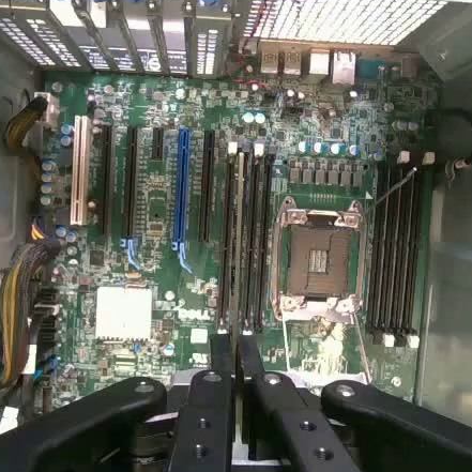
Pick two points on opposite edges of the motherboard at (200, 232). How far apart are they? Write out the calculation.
Real span: about 30.4 cm
Edge pixels: (57, 236), (427, 227)
Span in the image = sqrt((427 - 57)^2 + (236 - 227)^2) = 370 px
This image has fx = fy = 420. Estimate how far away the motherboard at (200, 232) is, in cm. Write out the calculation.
Depth = focal length * real span / span in the image = 420 * 30.4 / 370 = 34.5 cm
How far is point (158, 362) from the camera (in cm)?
34.8
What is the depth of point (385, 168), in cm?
34.2
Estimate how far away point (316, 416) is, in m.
0.089
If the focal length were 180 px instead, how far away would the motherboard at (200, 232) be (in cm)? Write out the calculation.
Depth = focal length * real span / span in the image = 180 * 30.4 / 370 = 14.8 cm
